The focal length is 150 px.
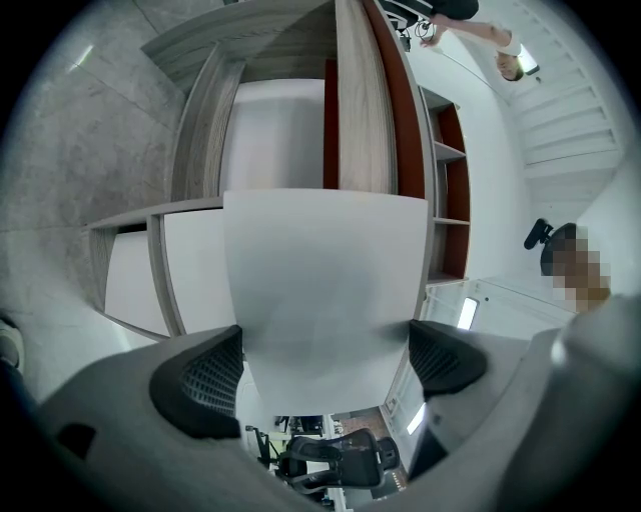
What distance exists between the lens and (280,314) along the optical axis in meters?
0.084

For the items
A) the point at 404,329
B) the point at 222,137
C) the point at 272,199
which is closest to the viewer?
the point at 272,199

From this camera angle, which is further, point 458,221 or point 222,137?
point 458,221

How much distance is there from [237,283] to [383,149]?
0.198 m

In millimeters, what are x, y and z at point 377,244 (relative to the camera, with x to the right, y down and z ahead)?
(29, -5, 82)

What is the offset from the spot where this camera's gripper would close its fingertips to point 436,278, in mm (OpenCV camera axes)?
(483, 55, 464)

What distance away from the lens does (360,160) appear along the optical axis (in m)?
0.149

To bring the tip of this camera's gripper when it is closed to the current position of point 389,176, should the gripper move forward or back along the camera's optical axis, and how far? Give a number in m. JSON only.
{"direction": "forward", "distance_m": 0.050}

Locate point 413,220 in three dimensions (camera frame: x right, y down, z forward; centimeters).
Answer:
(5.3, -2.0, 8.2)

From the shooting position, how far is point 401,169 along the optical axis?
156 mm

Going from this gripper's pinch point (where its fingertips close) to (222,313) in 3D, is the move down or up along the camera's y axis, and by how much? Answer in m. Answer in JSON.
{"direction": "down", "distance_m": 0.025}

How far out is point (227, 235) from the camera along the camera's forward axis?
7.3 centimetres

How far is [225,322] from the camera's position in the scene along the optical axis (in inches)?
6.76

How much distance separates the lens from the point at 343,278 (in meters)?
0.083

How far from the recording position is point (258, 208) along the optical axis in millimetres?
72

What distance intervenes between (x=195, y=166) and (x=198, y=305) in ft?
1.172

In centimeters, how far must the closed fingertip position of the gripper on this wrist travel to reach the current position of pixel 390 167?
17.9

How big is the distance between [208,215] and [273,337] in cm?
15.6

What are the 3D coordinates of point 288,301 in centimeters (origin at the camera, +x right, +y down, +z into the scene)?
(-2.0, 2.7, 8.4)

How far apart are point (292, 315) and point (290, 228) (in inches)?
1.99

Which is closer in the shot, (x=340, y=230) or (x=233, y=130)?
(x=340, y=230)

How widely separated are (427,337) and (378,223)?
72 millimetres

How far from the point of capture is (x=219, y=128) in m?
0.316

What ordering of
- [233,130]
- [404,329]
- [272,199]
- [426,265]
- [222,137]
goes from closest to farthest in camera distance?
1. [272,199]
2. [404,329]
3. [426,265]
4. [222,137]
5. [233,130]

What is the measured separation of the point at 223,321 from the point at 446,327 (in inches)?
9.22

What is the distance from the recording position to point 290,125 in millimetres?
495

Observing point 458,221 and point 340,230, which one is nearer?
point 340,230
